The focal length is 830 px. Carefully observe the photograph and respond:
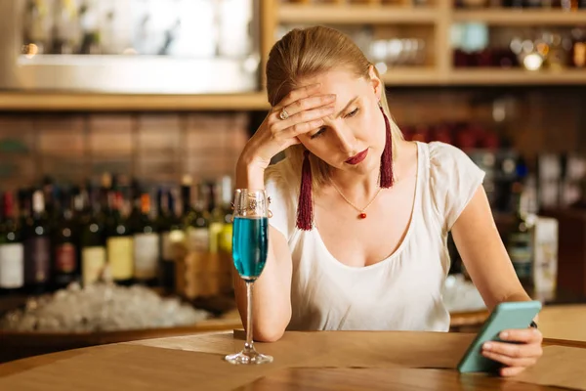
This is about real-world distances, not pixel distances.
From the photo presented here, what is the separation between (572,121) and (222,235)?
242 centimetres

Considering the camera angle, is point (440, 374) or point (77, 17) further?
point (77, 17)

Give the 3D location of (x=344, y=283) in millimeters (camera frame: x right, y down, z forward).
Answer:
(108, 186, 1734)

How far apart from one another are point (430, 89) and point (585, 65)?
0.77 meters

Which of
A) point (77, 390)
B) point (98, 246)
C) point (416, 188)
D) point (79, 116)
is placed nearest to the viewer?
point (77, 390)

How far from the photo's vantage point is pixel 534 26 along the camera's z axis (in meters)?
4.23

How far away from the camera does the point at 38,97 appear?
3102 mm

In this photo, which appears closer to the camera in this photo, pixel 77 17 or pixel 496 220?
pixel 77 17

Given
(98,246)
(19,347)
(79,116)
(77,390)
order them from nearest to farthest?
(77,390) → (19,347) → (98,246) → (79,116)

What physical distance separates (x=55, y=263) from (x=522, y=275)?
1.63m

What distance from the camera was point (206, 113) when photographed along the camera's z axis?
3.84m

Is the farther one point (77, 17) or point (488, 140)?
point (488, 140)

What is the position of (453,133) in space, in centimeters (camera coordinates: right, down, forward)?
(81, -31, 417)

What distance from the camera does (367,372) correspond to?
1.25 meters

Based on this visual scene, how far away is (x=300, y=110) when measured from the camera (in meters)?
1.52

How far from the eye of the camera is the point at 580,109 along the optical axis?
445 centimetres

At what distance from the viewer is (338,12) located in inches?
145

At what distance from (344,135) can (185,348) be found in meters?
0.50

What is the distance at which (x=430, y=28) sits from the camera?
12.7 feet

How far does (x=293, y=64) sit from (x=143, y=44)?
1743 millimetres

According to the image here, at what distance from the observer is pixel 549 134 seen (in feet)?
14.6

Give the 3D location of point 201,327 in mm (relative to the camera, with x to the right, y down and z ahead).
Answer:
(-268, 389, 2424)

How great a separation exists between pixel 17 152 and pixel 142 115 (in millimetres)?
569
